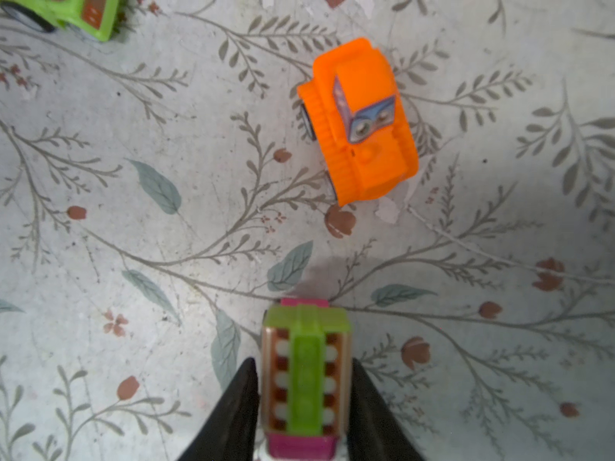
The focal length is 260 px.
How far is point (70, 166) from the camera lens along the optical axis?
0.335 ft

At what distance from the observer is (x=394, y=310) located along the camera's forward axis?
10.3 cm

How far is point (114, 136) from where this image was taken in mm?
101

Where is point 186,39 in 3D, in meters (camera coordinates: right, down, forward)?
(-0.047, -0.070, 0.098)

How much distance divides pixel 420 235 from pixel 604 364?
8.3 cm

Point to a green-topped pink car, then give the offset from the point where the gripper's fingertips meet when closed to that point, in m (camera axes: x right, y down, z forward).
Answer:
(304, 375), offset (0.002, -0.012, -0.025)

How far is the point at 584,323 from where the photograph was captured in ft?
0.332

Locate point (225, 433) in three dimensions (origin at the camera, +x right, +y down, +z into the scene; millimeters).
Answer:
(-19, 45, 61)

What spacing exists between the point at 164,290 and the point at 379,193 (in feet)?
0.299

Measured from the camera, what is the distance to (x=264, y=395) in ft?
0.237

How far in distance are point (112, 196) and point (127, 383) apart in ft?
0.239

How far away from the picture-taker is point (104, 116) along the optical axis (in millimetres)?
101

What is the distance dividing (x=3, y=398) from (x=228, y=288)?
109 mm

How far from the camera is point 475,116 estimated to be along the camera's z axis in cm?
9.8

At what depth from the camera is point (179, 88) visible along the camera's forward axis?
3.91 inches
